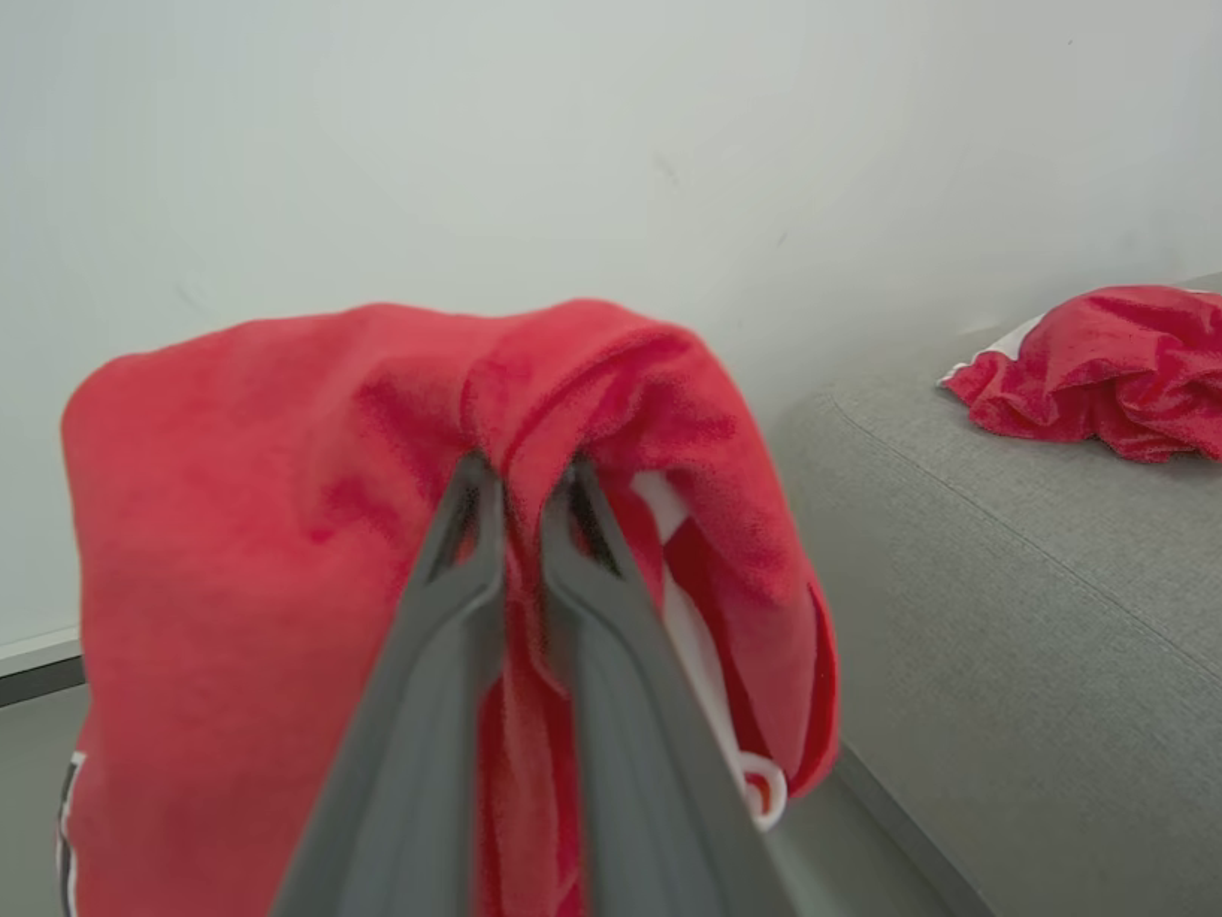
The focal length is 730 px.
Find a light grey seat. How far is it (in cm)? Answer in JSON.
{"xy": [1151, 638], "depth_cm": 37.8}
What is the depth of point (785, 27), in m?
0.646
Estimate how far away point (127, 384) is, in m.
0.145
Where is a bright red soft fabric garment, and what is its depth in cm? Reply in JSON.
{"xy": [1143, 366], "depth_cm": 41.3}
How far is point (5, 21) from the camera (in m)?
0.424
